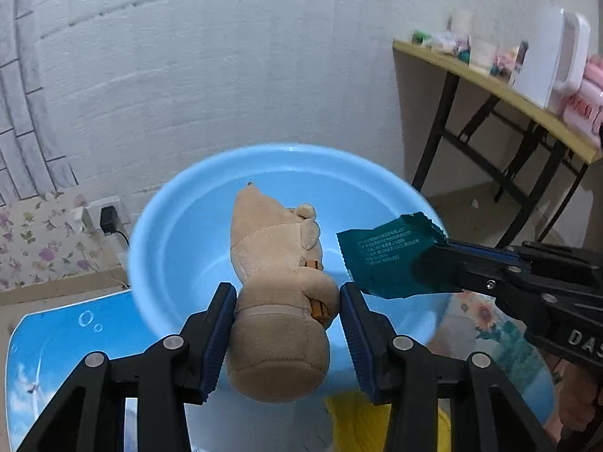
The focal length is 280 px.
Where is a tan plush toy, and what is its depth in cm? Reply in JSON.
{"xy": [277, 356], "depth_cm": 8.8}
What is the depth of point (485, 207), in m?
1.27
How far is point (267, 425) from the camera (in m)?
0.15
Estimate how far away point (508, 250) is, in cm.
11.2
